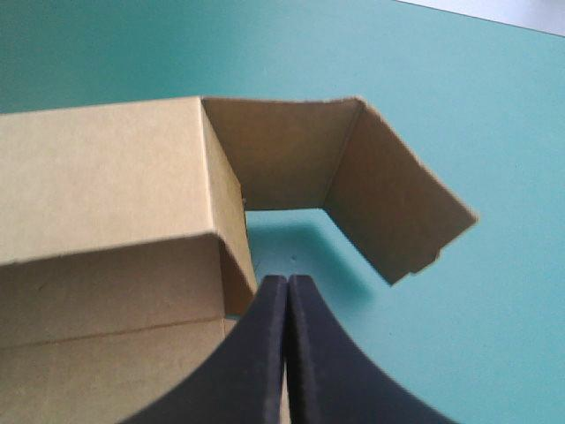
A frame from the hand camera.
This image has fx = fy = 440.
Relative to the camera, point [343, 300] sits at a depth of 42.9 centimetres.
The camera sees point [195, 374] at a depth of 7.2 centimetres.
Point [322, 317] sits 9.4 centimetres from the camera.
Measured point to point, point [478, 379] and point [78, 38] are 57.7 centimetres apart.
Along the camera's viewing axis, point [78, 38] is 53.7 centimetres out.
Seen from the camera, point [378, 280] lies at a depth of 44.0 centimetres.
